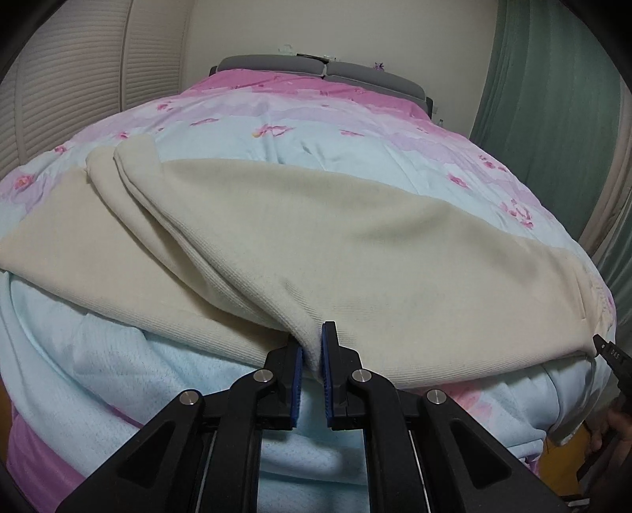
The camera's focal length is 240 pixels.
Input: distance camera the grey headboard seen at <324, 71>
No need to be exact.
Output: 1482mm.
Input: At what distance from the camera does the point at <388, 85> appear? No need to be exact.
Output: 1488mm.
Input: What depth would a depth sensor at the camera report for the point at <505, 291>? No need to be exact.
Output: 179mm.
Input: How far is the point at <485, 242> to the bed seen at <296, 118>? No need to be exact.
Output: 445mm.
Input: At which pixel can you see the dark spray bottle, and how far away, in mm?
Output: No dark spray bottle in view.
